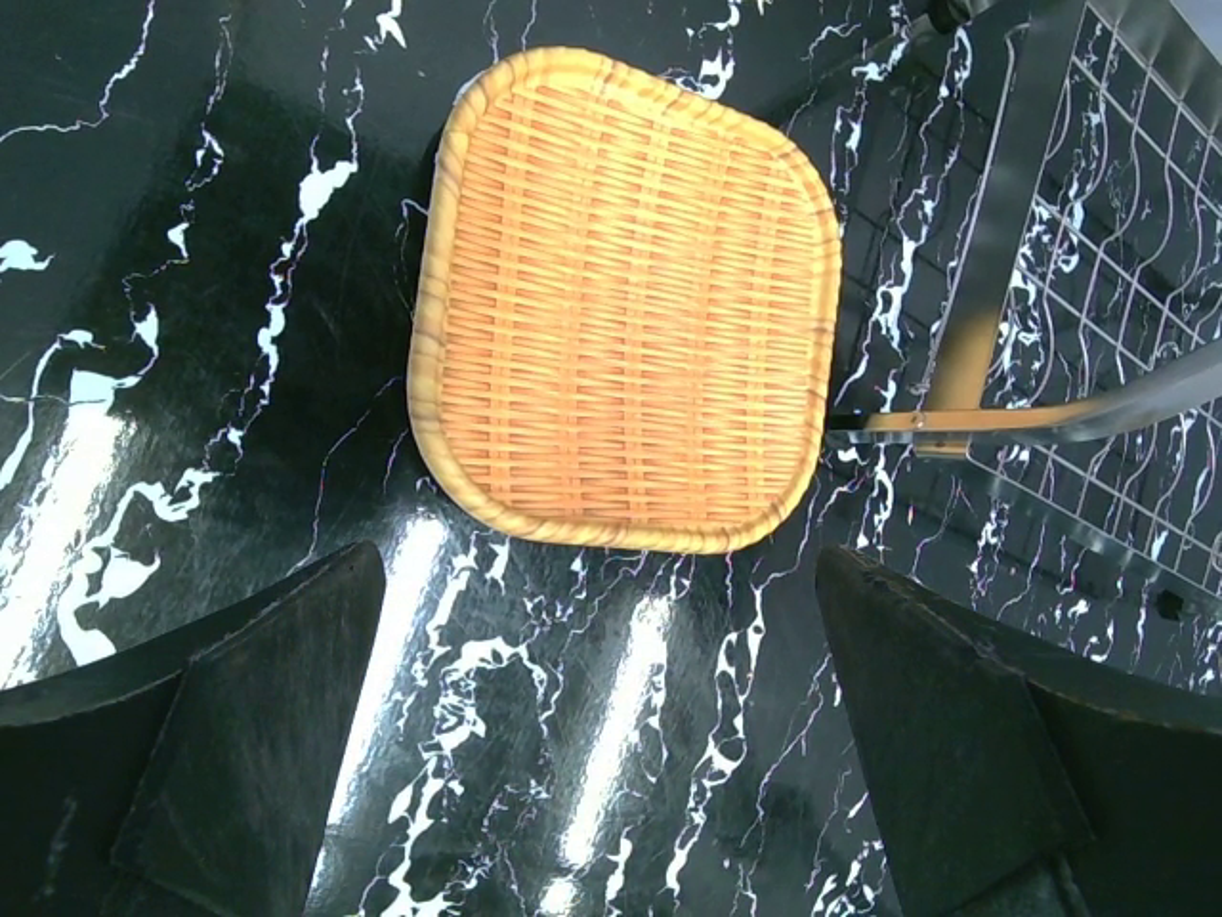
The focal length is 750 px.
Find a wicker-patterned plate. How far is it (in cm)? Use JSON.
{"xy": [631, 277], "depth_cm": 32.8}
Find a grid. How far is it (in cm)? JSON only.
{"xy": [1114, 297], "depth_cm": 51.1}
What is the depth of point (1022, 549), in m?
0.477
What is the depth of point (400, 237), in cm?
29.2
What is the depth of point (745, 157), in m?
0.339
